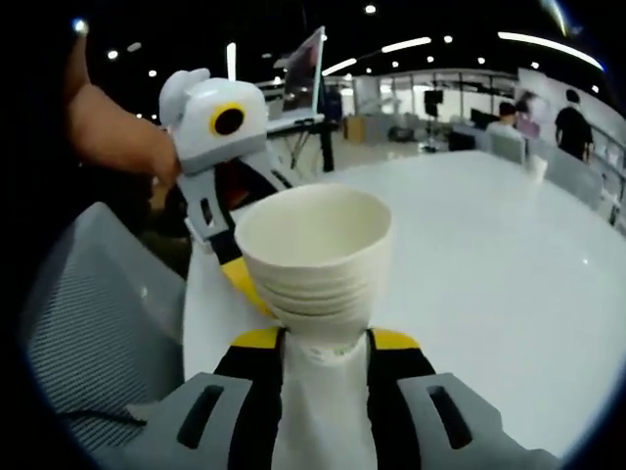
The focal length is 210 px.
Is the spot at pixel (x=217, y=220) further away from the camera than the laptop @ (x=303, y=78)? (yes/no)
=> No.
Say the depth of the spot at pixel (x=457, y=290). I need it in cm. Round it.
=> About 17 centimeters.
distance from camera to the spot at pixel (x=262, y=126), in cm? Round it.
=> 14 centimeters or so.
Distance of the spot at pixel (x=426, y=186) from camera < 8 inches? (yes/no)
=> No.
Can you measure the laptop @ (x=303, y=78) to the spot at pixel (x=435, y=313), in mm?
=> Close to 577 millimeters.
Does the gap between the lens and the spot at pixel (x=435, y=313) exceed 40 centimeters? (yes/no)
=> No.
